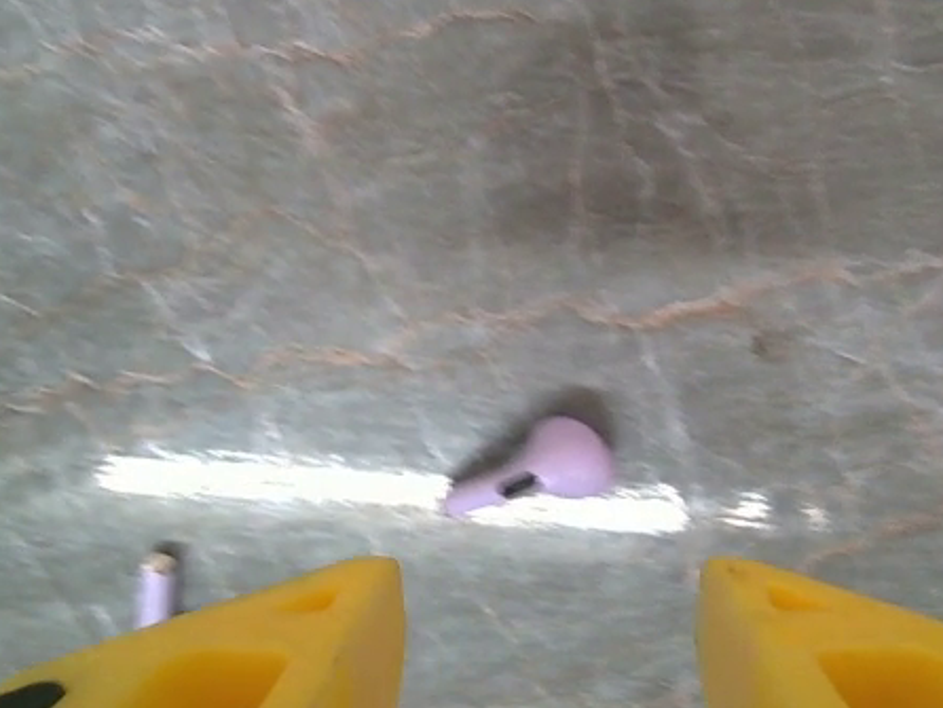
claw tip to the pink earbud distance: 2.1 inches
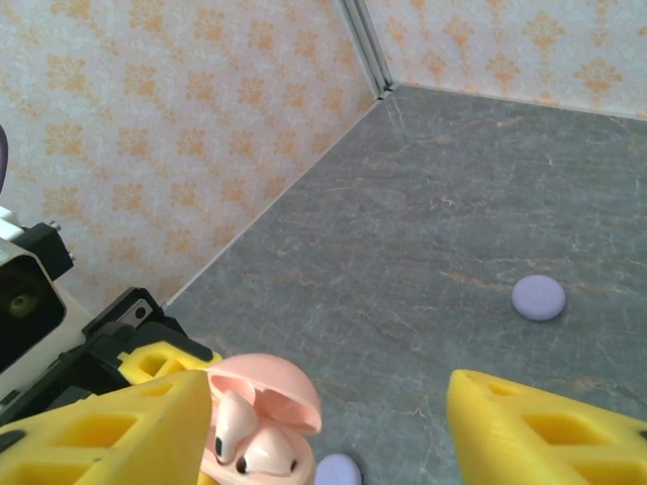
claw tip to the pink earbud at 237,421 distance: 2.0 inches
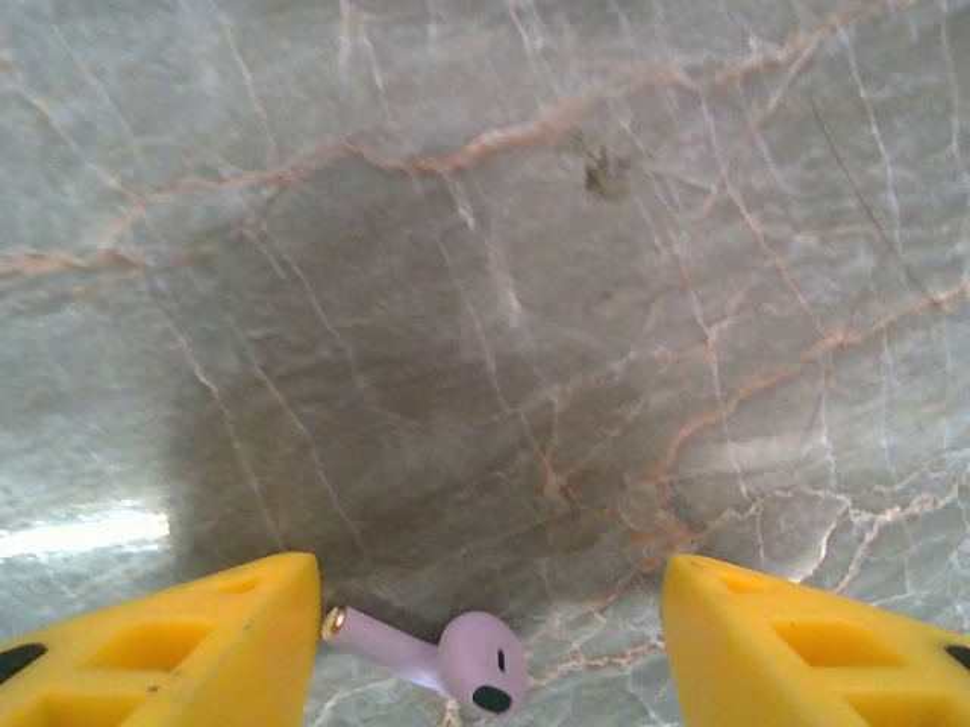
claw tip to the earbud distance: 0.5 inches
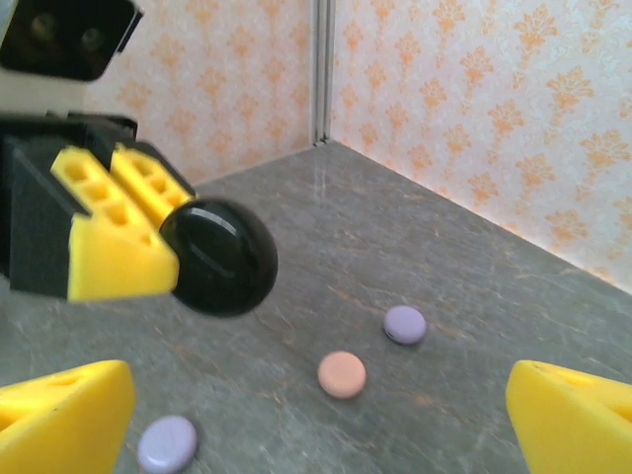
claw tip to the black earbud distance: 2.6 inches
